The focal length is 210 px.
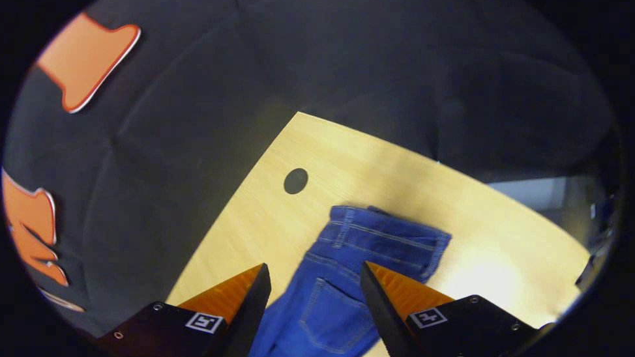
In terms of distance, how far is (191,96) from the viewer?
22.7 cm

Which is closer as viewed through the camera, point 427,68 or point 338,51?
point 338,51

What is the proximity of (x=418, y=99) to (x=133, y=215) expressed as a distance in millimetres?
714

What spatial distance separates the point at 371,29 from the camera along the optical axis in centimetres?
30.3

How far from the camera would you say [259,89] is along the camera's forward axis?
30.7 centimetres

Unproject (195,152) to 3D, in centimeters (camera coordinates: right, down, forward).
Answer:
(-19.4, -4.9, 28.8)

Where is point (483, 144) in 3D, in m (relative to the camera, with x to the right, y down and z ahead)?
(0.619, -0.145, 0.574)

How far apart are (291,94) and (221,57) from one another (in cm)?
17.2

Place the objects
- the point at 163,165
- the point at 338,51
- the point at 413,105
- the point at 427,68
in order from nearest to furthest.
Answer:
the point at 163,165
the point at 338,51
the point at 427,68
the point at 413,105

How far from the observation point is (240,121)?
32.4cm

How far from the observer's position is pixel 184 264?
15.95 inches

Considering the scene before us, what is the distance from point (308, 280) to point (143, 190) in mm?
300

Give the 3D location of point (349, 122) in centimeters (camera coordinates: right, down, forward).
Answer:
(8.4, -16.5, 51.3)

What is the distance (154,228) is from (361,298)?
37.9 centimetres

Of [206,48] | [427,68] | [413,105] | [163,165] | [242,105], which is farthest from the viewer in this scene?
[413,105]

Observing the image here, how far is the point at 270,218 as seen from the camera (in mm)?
354

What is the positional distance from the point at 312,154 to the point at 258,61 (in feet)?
0.690

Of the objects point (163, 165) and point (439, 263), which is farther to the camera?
point (163, 165)

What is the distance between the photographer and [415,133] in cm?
58.8

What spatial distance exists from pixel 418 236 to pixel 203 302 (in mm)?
223

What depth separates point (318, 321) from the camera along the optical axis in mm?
218

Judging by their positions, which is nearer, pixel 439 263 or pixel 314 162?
pixel 439 263

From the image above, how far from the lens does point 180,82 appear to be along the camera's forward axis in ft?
0.657
